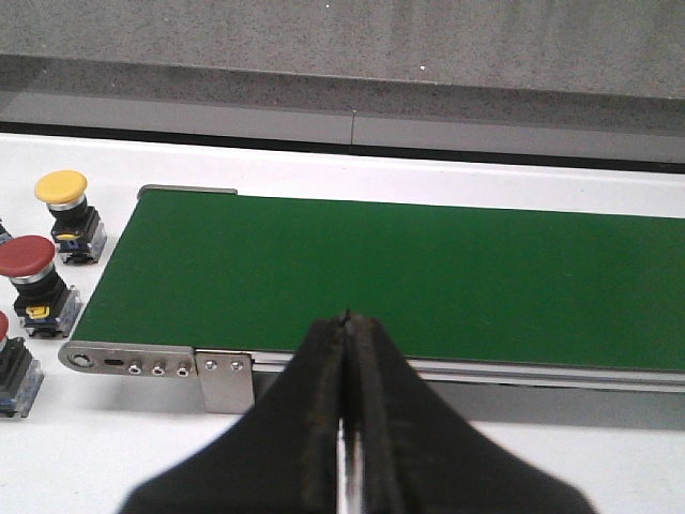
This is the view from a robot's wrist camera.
1. I want to know how far the spot at 391,406 is from the camera.
(1) 5cm (2) 13cm (3) 8cm
3
2. Say the depth of the spot at 66,286.
(1) 44cm (2) 63cm (3) 31cm (4) 21cm
1
3. Is the spot at 633,116 or the spot at 79,222 the nearer one?
(1) the spot at 79,222 (2) the spot at 633,116
1
4. The spot at 79,222 from the spot at 66,286, distance, in centimeters?
5cm.
5. Quick one: depth of the spot at 304,107?
(1) 94cm (2) 159cm (3) 56cm (4) 33cm
3
6. Camera-wise, the spot at 308,399 or the spot at 620,362, which is closer?
(1) the spot at 308,399 (2) the spot at 620,362
1
7. Measure how far the spot at 391,406 and the spot at 304,107 are from each other.
(1) 21cm (2) 33cm (3) 51cm (4) 14cm
3
8. How much is the distance from the spot at 308,399 to the spot at 633,116?
(1) 58cm (2) 111cm
1
